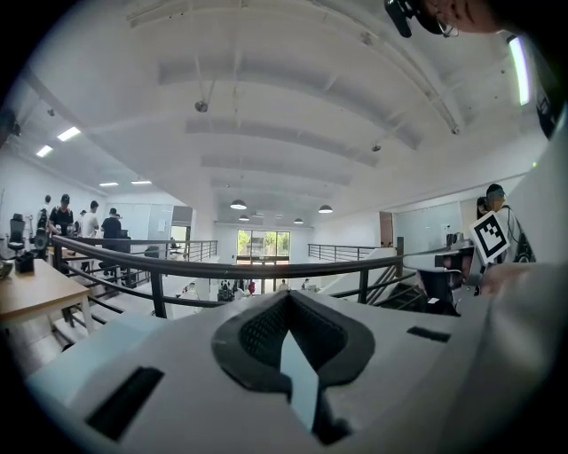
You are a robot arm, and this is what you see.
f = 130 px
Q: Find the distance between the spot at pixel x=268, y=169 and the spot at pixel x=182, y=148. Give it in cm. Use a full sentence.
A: The direct distance between the spot at pixel x=268, y=169 and the spot at pixel x=182, y=148 works out to 272.1 cm.
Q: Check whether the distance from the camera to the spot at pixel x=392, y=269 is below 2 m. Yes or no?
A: no
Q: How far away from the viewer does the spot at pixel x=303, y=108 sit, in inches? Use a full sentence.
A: Relative to the camera, the spot at pixel x=303, y=108 sits at a depth of 89.5 in.
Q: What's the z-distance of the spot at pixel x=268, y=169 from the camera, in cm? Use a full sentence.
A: The range from the camera to the spot at pixel x=268, y=169 is 445.1 cm.
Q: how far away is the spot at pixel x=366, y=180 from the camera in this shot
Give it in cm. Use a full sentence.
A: In this image, the depth of the spot at pixel x=366, y=180 is roughly 456.6 cm.
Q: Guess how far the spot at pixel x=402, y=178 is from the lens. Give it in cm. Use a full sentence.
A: In camera coordinates, the spot at pixel x=402, y=178 has a depth of 315.8 cm.
